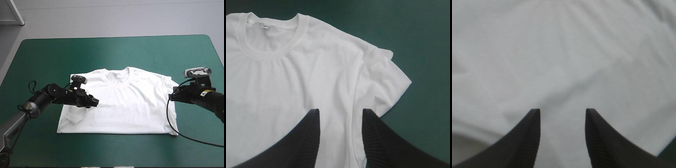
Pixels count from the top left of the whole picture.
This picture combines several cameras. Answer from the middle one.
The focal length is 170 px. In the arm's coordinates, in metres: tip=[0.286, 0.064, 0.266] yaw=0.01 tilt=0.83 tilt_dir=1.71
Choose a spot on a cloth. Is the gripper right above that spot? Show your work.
Cloth: pixel (296, 80)
Where the gripper would land: (353, 144)
Error right in the picture ≈ -0.111 m
Error up in the picture ≈ 0.118 m
Picture right, in the arm's axes = (cos(yaw), sin(yaw)) = (cos(0.01), sin(0.01)) = (1.000, 0.010)
Picture up, in the arm's axes = (-sin(yaw), cos(yaw)) = (-0.010, 1.000)
Move = error right × picture right + error up × picture up = -0.111 × (1.000, 0.010) + 0.118 × (-0.010, 1.000) = (-0.112, 0.117) m
Target = tip + move = (0.286, 0.064) + (-0.112, 0.117) = (0.174, 0.181) m
Distance to move = √((-0.112)² + 0.117²) = 0.162 m
Lined up (within 0.02 m)? 0.162 ≥ 0.02, so no
